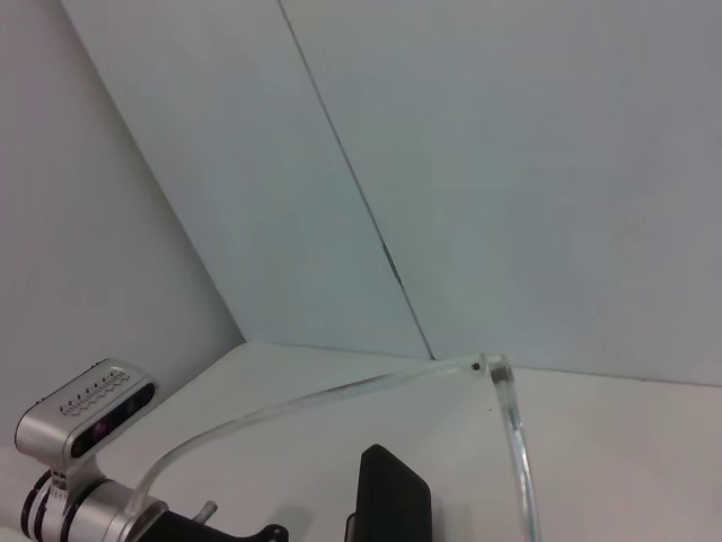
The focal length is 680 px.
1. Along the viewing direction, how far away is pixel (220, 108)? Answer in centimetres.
81.6 centimetres.
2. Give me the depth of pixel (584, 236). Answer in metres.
0.581 metres.
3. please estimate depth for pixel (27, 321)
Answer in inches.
35.1 inches.
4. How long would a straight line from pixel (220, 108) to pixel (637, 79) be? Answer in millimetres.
498 millimetres.
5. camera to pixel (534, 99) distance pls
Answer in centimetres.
54.1 centimetres.
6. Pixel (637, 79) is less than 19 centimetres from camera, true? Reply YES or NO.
NO.
